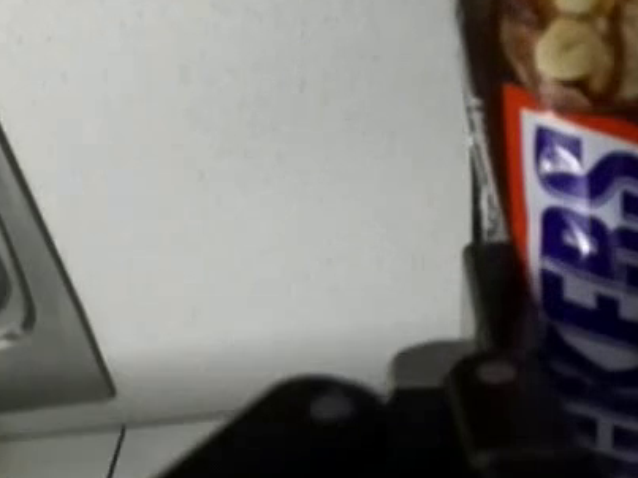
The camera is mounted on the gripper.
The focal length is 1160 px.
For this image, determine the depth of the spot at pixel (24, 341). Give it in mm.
~962 millimetres

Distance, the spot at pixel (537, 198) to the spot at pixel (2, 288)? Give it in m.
~0.883 metres

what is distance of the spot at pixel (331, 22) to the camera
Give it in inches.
~29.9 inches

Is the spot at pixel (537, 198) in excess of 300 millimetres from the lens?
no

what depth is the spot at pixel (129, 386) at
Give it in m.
~0.989 metres

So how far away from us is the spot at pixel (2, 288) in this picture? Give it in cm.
~98.0 centimetres

